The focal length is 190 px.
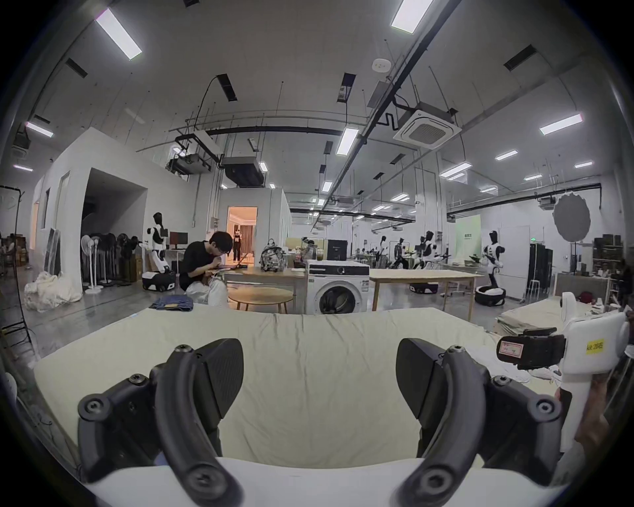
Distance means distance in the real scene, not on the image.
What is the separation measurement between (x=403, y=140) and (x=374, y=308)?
133.95 inches

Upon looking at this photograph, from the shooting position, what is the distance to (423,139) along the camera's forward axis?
2.96m

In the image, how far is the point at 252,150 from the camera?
709.3 cm

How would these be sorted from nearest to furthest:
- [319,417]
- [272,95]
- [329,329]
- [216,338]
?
[319,417] → [216,338] → [329,329] → [272,95]

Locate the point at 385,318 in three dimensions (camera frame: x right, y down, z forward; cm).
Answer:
(43.0, 40.9, 109.6)

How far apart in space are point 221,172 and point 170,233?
3047 mm

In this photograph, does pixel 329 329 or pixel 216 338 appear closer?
pixel 216 338

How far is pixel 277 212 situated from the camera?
21.661 ft

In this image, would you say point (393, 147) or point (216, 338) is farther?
point (393, 147)

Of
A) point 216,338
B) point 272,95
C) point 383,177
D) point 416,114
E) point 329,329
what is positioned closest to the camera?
point 216,338

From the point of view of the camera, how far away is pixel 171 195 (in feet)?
14.48

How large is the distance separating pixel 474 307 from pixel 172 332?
173.71 inches

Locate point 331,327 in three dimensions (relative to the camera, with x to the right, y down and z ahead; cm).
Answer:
(7.4, 39.9, 96.8)

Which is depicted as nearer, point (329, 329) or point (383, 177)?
point (329, 329)

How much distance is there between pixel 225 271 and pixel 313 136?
6671 mm

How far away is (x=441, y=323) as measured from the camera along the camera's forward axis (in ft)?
3.09

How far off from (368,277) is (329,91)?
519.3 cm

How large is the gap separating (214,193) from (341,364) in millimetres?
6900

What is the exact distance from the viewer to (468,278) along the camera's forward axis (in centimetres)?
189.3

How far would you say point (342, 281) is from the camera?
68.11 inches

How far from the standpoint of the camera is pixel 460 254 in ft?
14.49

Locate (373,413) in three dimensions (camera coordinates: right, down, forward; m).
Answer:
(0.153, 0.429, 0.373)

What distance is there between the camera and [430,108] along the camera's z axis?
2.24m
